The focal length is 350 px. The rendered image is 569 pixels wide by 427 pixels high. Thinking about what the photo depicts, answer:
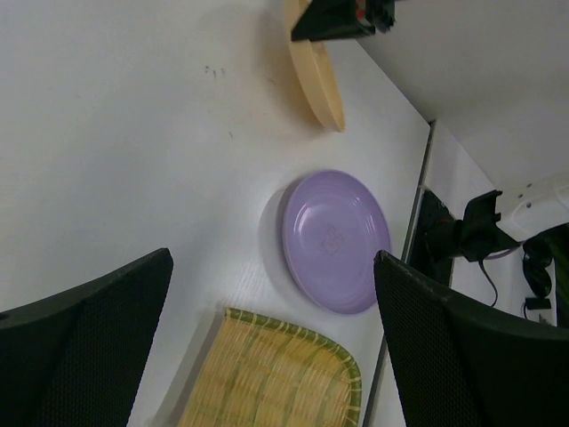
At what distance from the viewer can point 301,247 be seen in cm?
45.1

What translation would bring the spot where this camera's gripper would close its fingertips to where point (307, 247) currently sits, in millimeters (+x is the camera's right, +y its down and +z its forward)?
(36, 24, 308)

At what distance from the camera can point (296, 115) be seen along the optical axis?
1.655 feet

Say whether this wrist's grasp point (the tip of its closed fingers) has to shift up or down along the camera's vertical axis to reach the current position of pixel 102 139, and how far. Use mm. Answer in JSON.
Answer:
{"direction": "up", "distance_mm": 93}

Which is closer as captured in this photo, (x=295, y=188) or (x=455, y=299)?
(x=455, y=299)

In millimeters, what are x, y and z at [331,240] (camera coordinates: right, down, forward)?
(65, 33, 486)

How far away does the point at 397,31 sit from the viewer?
626mm

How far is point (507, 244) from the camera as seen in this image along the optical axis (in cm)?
49.6

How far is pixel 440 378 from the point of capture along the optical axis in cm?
8.3

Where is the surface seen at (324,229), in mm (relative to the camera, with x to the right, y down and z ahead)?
(54, 17, 482)

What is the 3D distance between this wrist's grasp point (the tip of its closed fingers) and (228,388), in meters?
0.249

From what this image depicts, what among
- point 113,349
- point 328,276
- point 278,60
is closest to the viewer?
point 113,349

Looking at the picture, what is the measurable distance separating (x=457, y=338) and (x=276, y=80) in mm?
479

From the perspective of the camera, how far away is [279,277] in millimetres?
427

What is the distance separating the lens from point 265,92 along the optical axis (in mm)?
480

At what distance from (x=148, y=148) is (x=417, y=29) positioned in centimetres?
52.0

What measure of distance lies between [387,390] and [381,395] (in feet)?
0.041

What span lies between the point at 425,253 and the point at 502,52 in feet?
1.214

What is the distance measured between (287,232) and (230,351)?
0.513 ft

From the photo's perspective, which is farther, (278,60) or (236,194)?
(278,60)

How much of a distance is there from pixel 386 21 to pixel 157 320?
0.354 metres

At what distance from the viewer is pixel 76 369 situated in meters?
0.081

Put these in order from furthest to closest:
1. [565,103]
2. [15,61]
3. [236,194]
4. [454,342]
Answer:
[565,103], [236,194], [15,61], [454,342]

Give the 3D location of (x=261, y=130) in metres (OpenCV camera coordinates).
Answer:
(-0.030, -0.114, 0.461)

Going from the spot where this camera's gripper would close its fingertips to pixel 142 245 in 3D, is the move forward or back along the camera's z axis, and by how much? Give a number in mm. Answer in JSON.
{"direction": "forward", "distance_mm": 192}

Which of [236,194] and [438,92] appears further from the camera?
[438,92]

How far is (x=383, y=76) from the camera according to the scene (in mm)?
669
